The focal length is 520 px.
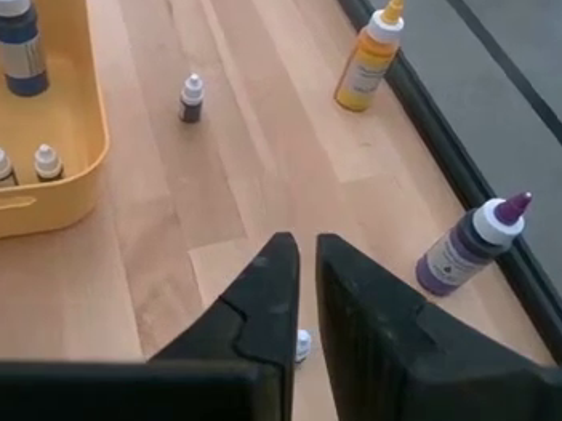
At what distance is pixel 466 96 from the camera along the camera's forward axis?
1799 millimetres

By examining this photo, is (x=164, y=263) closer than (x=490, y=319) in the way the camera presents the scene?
Yes

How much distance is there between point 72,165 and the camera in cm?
39.4

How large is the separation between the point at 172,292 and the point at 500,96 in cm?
175.3

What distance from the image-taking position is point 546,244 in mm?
1522

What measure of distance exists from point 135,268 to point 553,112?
185.2 centimetres

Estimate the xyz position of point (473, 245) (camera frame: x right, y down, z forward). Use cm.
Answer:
(12.6, 2.3, 35.3)

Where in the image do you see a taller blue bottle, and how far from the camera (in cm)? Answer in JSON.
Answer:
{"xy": [18, 36], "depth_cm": 36.8}

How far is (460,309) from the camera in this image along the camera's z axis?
0.407 metres

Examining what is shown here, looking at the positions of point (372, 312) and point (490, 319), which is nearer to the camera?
point (372, 312)

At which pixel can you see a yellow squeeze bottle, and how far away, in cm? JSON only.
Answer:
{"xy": [373, 53], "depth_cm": 44.1}

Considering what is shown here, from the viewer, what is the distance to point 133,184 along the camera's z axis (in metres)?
0.401

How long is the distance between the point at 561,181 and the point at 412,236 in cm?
145.9

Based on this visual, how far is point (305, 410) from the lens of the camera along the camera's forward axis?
13.48 inches

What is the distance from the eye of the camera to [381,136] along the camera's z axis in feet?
1.596

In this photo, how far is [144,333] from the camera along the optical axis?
344 mm

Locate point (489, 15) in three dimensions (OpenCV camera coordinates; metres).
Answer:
(0.834, -0.786, 2.103)

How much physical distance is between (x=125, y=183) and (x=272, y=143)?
13.2 cm

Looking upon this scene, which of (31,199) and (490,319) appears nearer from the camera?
(31,199)
